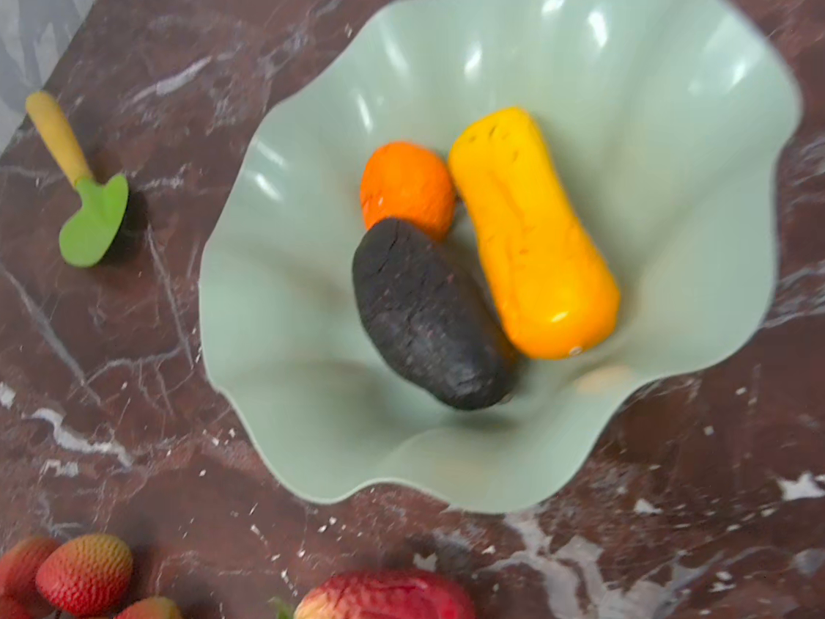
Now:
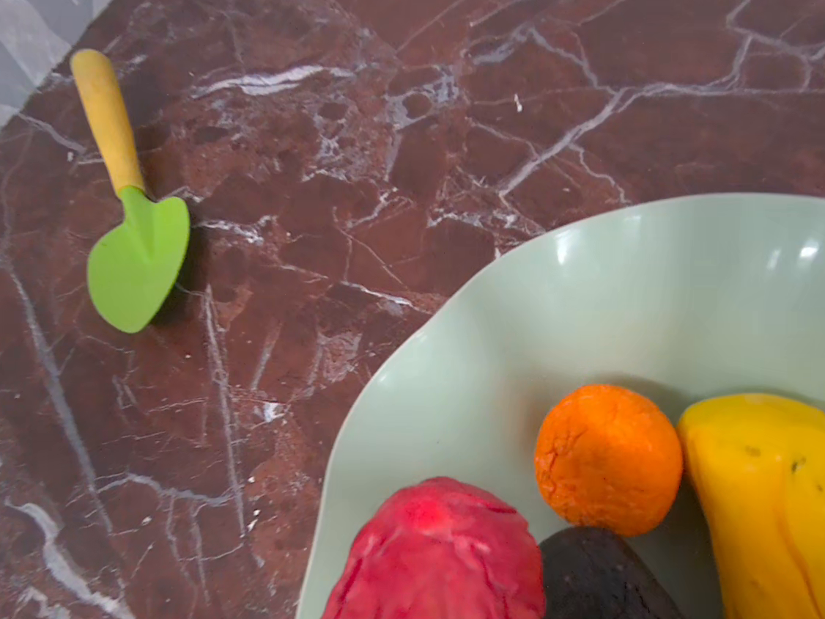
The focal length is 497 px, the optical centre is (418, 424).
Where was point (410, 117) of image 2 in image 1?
[276, 66]
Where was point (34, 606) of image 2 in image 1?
[52, 470]
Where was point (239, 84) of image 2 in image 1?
[154, 90]
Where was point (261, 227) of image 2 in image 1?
[181, 174]
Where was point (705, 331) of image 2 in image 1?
[451, 94]
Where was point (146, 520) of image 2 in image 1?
[124, 385]
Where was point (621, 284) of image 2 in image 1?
[387, 78]
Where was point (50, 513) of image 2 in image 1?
[55, 409]
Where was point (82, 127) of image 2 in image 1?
[43, 157]
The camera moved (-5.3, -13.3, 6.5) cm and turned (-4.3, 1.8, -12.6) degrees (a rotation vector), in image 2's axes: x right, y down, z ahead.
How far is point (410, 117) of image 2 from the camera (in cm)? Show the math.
Same point in image 1: (276, 66)
Lens distortion: small, but non-square pixels can throw off triangulation
Depth ≈ 28.7 cm
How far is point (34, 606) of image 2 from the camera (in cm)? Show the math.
Same point in image 1: (52, 470)
Lens distortion: small, but non-square pixels can throw off triangulation
Depth ≈ 24.6 cm
